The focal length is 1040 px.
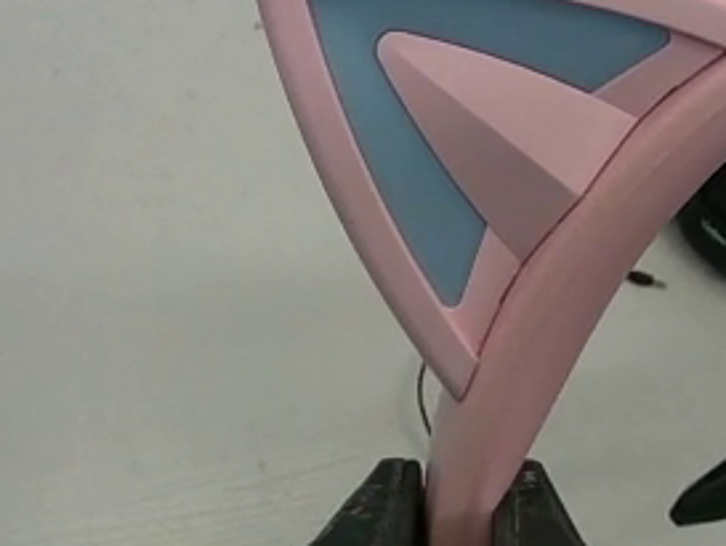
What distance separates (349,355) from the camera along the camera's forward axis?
2.021ft

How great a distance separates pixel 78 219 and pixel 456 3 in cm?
51.9

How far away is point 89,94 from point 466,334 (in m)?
0.55

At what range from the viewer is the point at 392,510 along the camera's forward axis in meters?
0.12

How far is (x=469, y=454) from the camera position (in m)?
0.12

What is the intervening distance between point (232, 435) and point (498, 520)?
470 millimetres

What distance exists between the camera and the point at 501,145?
10.9cm

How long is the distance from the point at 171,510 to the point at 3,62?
0.27m

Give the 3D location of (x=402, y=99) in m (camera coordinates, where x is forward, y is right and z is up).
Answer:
(0.110, 0.004, 0.018)

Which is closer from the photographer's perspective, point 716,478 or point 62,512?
point 716,478

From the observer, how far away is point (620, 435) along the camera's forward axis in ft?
2.14

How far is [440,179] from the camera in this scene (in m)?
0.11

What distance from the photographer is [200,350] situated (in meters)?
0.59

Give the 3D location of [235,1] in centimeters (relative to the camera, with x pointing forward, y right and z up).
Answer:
(69.4, -7.9, 17.1)

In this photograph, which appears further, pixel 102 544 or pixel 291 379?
pixel 291 379

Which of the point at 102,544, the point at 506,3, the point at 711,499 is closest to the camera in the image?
the point at 506,3

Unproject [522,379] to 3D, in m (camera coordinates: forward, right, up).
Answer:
(0.116, 0.018, -0.012)

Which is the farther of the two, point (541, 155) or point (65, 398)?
point (65, 398)

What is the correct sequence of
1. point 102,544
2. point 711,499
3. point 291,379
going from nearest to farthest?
point 711,499
point 102,544
point 291,379

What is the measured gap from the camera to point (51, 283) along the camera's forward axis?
0.58 m

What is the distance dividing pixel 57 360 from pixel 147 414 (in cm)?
5.3

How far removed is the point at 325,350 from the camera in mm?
613

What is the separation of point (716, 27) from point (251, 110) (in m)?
0.57
